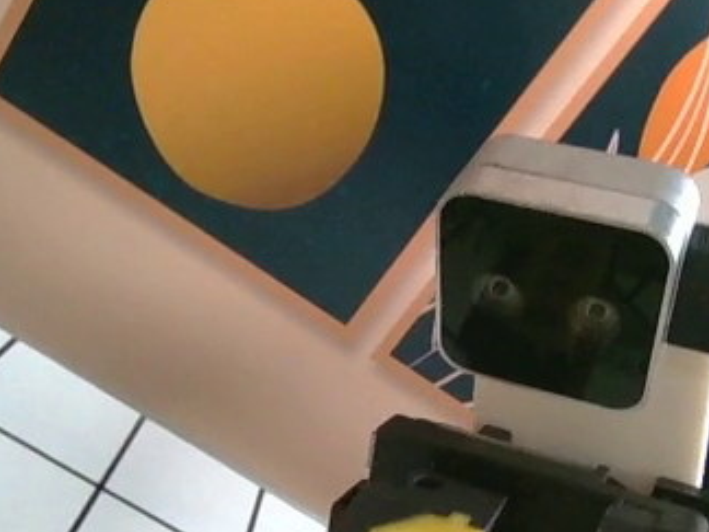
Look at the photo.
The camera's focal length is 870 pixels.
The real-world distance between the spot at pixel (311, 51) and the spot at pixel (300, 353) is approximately 23.0 cm.
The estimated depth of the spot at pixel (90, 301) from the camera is 68.5 cm.
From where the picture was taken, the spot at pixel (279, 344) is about 69.5 cm away.
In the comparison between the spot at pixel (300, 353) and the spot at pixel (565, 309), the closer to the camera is the spot at pixel (565, 309).
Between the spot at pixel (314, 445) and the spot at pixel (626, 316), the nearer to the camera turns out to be the spot at pixel (626, 316).
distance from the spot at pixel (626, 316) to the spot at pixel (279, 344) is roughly 55.5 cm
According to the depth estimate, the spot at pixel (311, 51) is 63.1 cm from the camera.
